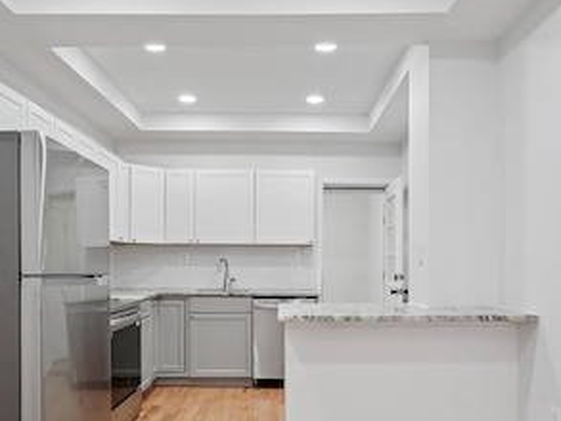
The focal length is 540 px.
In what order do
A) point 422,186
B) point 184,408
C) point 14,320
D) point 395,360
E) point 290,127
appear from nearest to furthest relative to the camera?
point 14,320, point 395,360, point 422,186, point 184,408, point 290,127

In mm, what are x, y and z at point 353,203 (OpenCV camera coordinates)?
(1015, -61, 7579)

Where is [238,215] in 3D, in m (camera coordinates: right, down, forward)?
(-0.44, 0.07, 5.64)

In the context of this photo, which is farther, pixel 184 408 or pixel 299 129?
pixel 299 129

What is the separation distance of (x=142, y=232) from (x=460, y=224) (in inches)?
134

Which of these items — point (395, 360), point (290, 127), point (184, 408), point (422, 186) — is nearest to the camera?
point (395, 360)

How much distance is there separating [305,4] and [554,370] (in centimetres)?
218

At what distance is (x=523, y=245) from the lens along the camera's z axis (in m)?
2.82

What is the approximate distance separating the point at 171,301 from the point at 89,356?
2.56 meters

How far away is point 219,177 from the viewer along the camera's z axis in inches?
223

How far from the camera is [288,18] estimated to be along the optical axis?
2.98 metres

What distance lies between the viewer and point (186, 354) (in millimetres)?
5138

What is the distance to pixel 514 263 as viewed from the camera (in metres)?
2.94

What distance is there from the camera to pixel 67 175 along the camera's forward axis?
98.2 inches

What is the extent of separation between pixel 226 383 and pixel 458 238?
2971 millimetres

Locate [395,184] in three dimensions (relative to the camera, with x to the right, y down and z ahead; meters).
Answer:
(1.12, -0.23, 5.30)

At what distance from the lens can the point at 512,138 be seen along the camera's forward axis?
3023 mm

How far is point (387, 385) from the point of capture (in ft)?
9.02

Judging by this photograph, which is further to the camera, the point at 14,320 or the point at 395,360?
the point at 395,360

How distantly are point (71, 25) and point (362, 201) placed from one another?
5.13m

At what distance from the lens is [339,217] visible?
756cm

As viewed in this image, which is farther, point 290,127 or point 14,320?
point 290,127

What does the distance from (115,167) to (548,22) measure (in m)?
3.79
